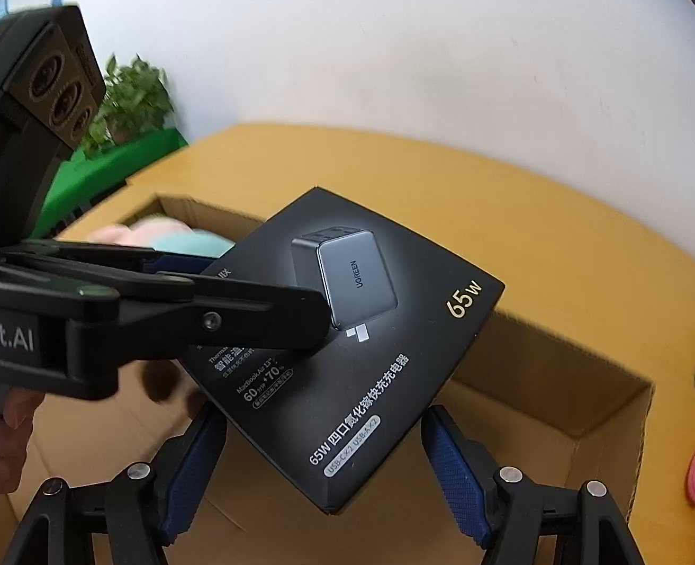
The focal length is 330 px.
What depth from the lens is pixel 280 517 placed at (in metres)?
0.15

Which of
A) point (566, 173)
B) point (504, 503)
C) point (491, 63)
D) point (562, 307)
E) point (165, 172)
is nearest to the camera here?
point (504, 503)

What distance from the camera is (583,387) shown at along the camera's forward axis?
16.2 cm

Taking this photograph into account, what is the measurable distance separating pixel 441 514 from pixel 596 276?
329 millimetres

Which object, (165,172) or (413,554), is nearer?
(413,554)

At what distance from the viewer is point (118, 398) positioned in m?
0.20

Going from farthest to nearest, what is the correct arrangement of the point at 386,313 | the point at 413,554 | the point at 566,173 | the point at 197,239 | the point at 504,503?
1. the point at 566,173
2. the point at 197,239
3. the point at 413,554
4. the point at 386,313
5. the point at 504,503

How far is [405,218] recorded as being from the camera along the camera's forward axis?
385 mm

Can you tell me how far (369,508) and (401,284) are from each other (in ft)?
0.43

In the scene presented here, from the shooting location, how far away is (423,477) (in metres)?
0.16

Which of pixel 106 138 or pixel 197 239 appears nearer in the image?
pixel 197 239

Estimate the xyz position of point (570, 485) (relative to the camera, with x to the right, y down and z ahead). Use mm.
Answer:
(143, 118, 136)

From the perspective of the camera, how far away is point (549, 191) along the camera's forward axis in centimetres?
46.7

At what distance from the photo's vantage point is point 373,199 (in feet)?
1.38

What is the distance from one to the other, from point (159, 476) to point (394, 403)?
6.9 cm

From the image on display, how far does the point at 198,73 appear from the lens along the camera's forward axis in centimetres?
74.3

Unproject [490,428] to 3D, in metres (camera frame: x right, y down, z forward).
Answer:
(0.097, 0.094, 0.185)

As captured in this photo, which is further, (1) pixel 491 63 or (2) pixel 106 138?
(2) pixel 106 138

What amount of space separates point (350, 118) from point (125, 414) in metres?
0.71

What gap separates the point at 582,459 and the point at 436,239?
0.27m

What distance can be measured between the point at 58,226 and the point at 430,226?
3.509 ft

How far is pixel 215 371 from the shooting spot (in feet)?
0.31

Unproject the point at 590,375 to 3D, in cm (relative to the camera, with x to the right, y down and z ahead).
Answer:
(15.4, 5.2, 15.5)
